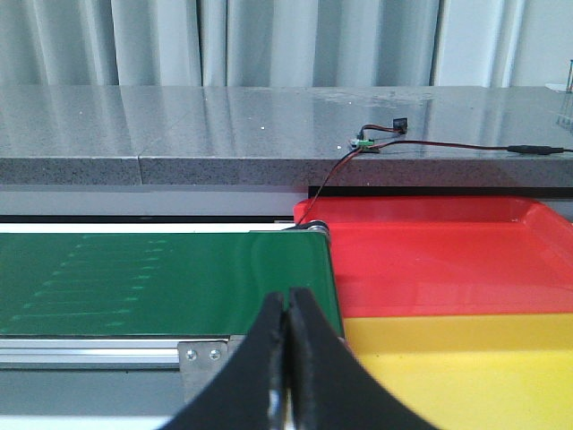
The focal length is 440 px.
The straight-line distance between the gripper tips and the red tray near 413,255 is 16.8 inches.
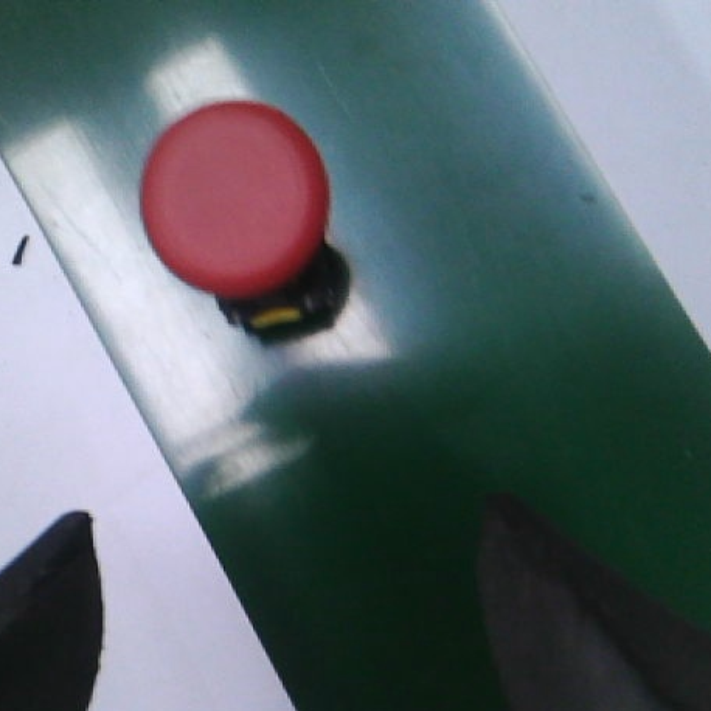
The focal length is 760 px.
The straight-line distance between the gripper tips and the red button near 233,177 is 2.8 inches.
